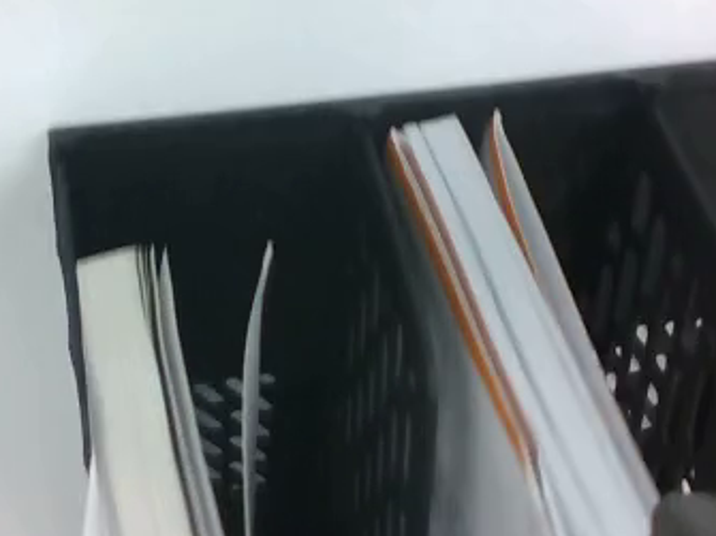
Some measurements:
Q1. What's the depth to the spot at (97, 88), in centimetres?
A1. about 33.6 centimetres

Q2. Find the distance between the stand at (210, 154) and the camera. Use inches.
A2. about 13.9 inches

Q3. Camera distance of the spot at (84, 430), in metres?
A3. about 0.298 metres

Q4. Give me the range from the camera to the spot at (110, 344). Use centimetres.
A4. about 30.3 centimetres

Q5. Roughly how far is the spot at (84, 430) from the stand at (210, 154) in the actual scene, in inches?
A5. about 3.6 inches

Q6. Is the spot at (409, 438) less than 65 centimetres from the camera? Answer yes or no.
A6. yes

